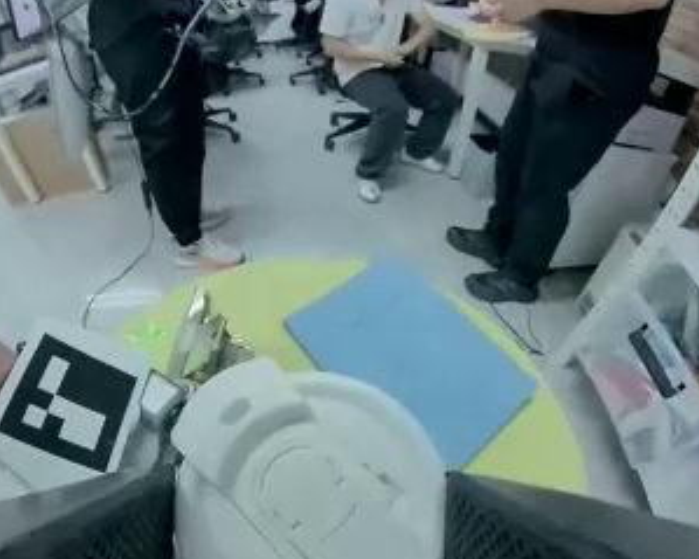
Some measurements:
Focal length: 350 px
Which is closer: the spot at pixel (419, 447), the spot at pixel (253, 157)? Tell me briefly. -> The spot at pixel (419, 447) is the nearer one.
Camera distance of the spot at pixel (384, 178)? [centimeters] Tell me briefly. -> 190 cm.
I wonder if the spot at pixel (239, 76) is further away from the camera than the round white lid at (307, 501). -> yes
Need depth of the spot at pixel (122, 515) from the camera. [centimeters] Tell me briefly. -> I'd say 6 cm.
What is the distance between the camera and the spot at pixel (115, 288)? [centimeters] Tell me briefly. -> Around 128 cm.
